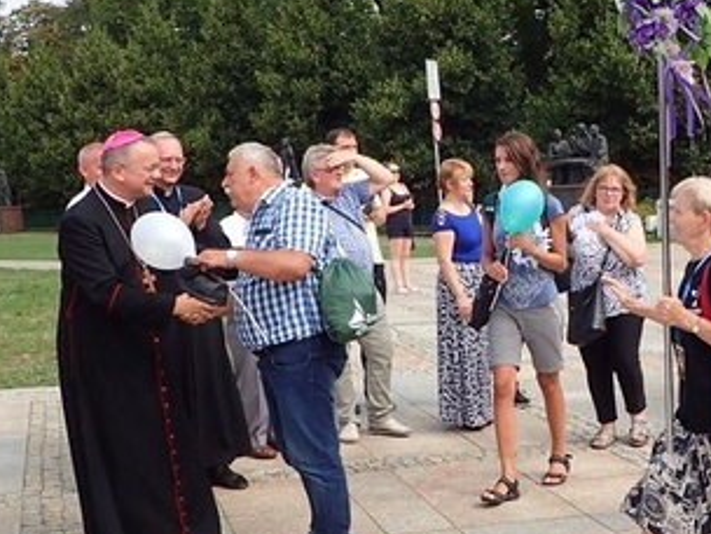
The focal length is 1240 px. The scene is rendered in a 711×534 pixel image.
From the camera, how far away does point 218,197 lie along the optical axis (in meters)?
48.3

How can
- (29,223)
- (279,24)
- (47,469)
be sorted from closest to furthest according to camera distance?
(47,469) < (279,24) < (29,223)

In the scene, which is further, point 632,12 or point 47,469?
point 47,469

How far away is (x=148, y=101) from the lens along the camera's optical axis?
48681 mm

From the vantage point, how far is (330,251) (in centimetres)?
539

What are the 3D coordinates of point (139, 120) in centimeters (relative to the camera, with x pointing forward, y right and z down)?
(4915, -816, -560)

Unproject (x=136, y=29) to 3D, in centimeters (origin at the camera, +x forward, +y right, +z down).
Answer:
(5022, -842, -929)

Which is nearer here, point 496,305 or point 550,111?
point 496,305

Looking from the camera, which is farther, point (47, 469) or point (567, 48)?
point (567, 48)

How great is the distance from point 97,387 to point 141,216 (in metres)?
0.80

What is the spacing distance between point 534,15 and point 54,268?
1970cm

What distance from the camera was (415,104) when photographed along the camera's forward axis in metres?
37.8

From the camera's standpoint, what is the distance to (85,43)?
53177 mm

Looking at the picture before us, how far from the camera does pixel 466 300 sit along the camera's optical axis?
8.05 metres

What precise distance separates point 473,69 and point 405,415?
29.0 m

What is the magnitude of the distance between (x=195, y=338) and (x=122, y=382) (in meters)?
1.06

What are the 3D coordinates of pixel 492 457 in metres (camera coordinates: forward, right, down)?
(7.71, 0.86, 1.20)

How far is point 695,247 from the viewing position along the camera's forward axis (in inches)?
175

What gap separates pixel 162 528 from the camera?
5.85m

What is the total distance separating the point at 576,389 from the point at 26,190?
1962 inches

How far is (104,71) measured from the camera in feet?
168

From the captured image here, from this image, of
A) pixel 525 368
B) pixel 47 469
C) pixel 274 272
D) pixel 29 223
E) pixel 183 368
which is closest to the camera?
pixel 274 272

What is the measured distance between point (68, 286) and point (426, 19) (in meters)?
33.1
